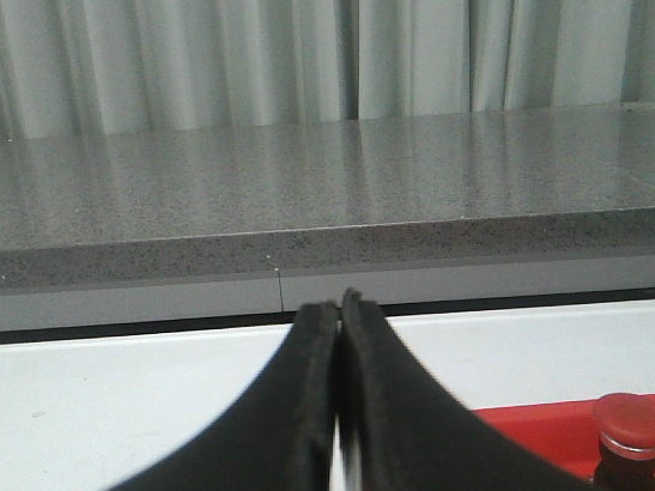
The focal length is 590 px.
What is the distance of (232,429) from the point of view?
0.072 m

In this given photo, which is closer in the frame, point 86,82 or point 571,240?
point 571,240

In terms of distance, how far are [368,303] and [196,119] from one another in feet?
3.192

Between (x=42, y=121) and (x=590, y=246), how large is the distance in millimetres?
916

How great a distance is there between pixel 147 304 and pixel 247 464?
1.780 feet

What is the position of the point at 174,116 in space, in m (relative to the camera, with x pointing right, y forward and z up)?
(-0.272, 1.037, 0.229)

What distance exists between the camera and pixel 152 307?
0.582 meters

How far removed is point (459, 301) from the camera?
590 millimetres

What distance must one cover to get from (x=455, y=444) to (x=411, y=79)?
0.971 meters

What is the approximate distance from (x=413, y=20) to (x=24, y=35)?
648 millimetres

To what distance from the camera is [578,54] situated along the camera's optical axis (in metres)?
0.970

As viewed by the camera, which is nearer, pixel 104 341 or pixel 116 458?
pixel 116 458

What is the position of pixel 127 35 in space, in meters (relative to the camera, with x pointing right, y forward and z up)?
(-0.341, 0.992, 0.359)

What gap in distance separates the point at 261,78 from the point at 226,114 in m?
0.110

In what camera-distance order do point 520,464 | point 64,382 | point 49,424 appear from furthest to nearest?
point 64,382
point 49,424
point 520,464

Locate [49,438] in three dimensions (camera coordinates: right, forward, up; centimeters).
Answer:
(-20.1, 44.4, -13.9)

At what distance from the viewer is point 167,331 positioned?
58.7 cm

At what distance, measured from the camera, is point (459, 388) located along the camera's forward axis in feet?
1.529

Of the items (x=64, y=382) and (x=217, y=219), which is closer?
(x=64, y=382)

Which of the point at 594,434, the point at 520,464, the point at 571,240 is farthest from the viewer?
the point at 571,240

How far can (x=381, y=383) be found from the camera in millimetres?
84

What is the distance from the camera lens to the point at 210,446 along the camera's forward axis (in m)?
0.069

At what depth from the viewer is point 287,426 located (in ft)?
0.237
